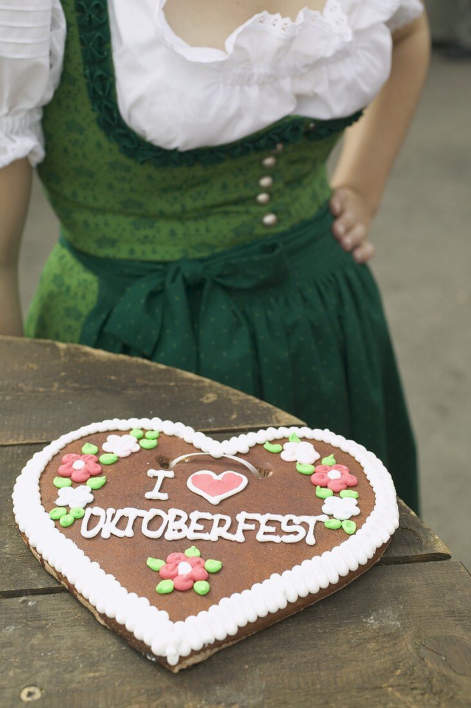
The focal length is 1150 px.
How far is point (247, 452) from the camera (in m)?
1.033
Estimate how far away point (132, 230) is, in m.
1.400
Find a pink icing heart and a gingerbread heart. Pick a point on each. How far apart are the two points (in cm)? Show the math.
Pink icing heart: pixel (216, 484), depth ≈ 98.1 cm
Gingerbread heart: pixel (203, 526), depth ≈ 93.8 cm
Difference in the image plane ≈ 3.1 cm
Depth difference = 98.1 − 93.8 = 4.3 cm
Distance = √(difference in the image plane² + depth difference²) = √(3.1² + 4.3²) = 5.3 cm
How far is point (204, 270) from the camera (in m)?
1.399
